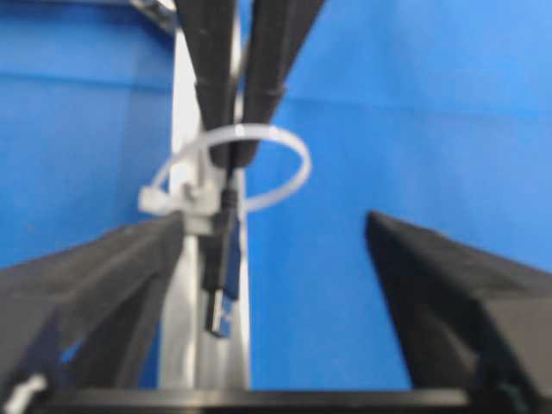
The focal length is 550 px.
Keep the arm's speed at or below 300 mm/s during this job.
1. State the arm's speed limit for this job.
300 mm/s
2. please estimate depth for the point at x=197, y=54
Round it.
17 cm
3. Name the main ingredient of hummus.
Chickpeas
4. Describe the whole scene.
A thin white curved loop and a small dark piece sit in front of a pale vertical strip, with a blue surface behind them. Long dark prongs reach down from the top, and blurry dark gripper parts frame the lower left and right.
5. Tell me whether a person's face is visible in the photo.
No, there is no face in view.
